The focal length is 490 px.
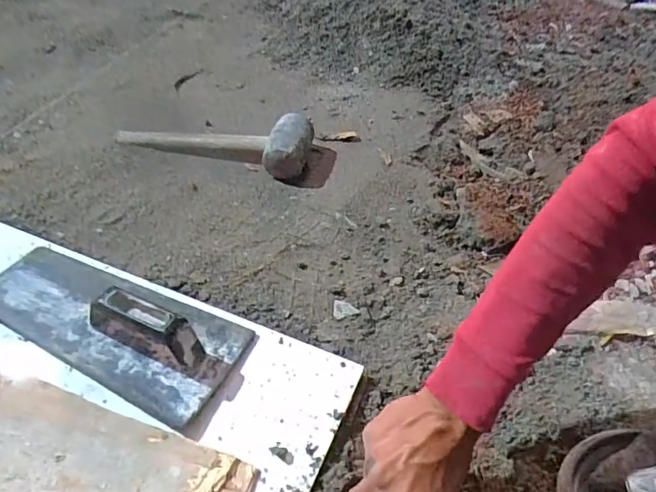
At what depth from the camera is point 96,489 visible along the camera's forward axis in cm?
42.3

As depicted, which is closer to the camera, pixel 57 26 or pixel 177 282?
pixel 177 282

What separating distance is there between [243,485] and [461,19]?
0.967 m

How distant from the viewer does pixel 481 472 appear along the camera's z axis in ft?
1.500

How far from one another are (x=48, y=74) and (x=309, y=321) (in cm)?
74.7

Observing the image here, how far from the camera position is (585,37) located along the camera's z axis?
1.070 m

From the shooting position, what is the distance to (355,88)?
88.6cm

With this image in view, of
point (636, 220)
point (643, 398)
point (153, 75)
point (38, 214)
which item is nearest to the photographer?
point (636, 220)

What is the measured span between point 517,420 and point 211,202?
47.3 centimetres

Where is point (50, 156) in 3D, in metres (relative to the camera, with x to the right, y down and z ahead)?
(-0.410, -0.133, 0.757)

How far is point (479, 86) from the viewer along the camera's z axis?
907 mm

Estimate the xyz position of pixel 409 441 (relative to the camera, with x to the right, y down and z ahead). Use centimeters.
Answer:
(6.3, 15.1, 37.1)

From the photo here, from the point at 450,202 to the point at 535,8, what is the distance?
79.2cm

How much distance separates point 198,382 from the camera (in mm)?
481

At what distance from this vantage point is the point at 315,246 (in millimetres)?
635

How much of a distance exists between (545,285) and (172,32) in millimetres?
1029

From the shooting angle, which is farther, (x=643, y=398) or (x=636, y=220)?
(x=643, y=398)

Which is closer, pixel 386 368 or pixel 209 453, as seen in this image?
pixel 209 453

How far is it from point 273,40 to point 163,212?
0.496 metres

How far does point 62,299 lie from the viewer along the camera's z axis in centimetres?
55.1

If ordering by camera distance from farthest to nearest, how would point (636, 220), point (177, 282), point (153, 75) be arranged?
point (153, 75), point (177, 282), point (636, 220)

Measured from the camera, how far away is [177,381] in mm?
482

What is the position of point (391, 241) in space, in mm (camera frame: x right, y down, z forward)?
(84, -6, 636)
